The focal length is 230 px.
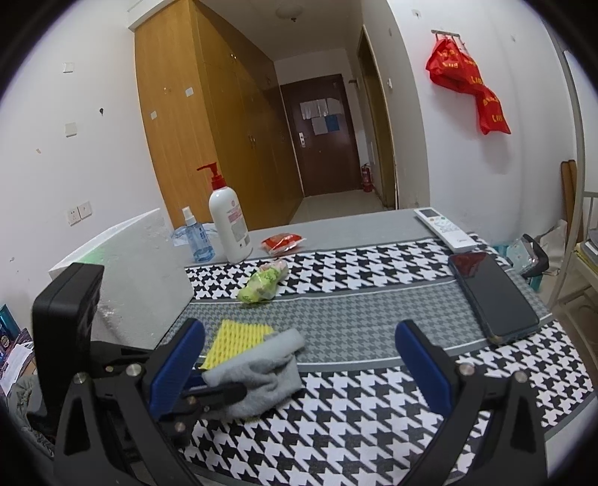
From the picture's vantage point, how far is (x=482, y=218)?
1.101m

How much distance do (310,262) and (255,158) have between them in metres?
1.879

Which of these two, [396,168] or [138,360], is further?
[396,168]

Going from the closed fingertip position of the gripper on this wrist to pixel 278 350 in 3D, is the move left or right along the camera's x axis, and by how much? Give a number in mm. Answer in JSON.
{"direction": "left", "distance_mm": 21}

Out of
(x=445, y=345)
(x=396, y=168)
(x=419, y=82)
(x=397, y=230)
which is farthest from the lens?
(x=396, y=168)

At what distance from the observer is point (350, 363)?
0.641 feet

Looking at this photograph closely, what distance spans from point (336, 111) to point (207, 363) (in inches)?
152.24

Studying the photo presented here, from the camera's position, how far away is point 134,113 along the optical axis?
113.5 centimetres

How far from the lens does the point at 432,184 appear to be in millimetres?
1099

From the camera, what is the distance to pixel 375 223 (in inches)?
18.33

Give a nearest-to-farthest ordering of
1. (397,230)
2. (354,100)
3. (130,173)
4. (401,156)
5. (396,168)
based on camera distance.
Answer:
(397,230)
(130,173)
(401,156)
(396,168)
(354,100)

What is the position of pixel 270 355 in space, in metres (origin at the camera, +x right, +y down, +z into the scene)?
(-0.026, 0.090, 0.190)

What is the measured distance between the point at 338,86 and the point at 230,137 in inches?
100.71

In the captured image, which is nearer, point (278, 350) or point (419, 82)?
point (278, 350)

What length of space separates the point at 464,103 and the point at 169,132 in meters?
1.907

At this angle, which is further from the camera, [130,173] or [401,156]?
[401,156]

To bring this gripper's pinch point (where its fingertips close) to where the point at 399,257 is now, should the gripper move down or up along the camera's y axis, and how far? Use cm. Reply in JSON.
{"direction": "up", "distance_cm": 3.2}

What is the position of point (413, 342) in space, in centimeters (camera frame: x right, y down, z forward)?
(5.1, 3.9, 8.7)

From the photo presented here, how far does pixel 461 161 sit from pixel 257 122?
6.333 ft

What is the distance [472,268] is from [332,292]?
0.201m

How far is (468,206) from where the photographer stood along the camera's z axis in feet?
3.591

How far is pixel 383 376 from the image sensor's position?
17.3 cm

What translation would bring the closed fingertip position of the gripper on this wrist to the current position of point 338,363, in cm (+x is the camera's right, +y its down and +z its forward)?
(3.6, 6.7, 7.0)

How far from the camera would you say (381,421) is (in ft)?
0.443

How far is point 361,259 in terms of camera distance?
1.171 feet

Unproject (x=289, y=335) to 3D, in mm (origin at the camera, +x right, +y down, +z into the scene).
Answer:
(-10, 80, 217)

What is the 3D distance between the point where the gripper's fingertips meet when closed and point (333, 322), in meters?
0.133
